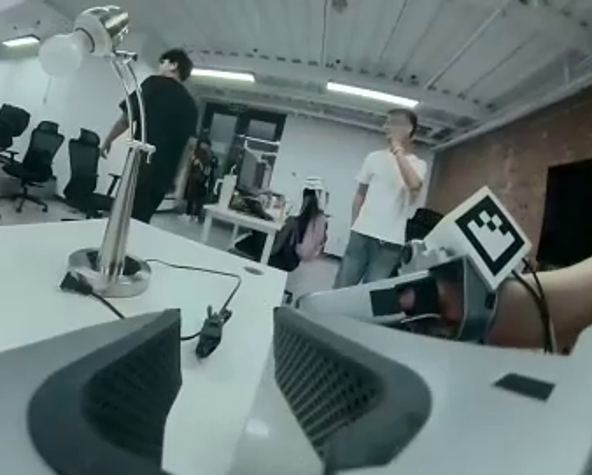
From where this photo was taken, how far away is point 225,135 (feet)?
=> 14.3 ft from the camera.
What depth does the camera see point 291,123 at (feet)?
=> I'd estimate 14.6 ft.
How far does the camera sit from point 11,314 (feet)?
=> It's 0.7 ft away.
Quick one: depth of point 324,149 (feet)?
=> Its depth is about 15.0 ft.
How far from the camera would you say point 216,18 is (feet)?
=> Depth: 7.7 ft.
How far away does point 11,340 sit from the point where this was shot (feet)?
=> 0.6 ft or so.
